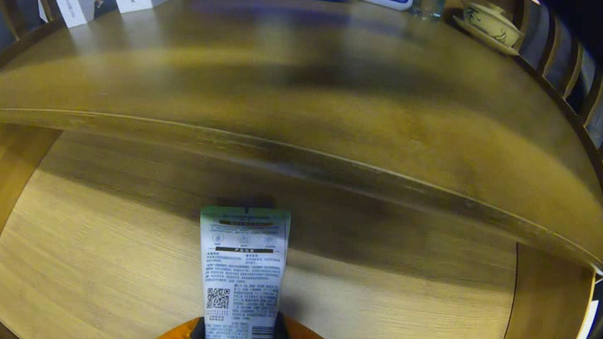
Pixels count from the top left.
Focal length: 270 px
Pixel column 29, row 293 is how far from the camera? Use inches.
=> 4.2 inches
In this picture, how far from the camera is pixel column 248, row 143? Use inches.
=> 2.9 inches
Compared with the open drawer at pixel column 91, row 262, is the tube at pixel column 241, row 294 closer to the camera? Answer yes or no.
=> yes
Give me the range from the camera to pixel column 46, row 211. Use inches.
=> 5.9 inches
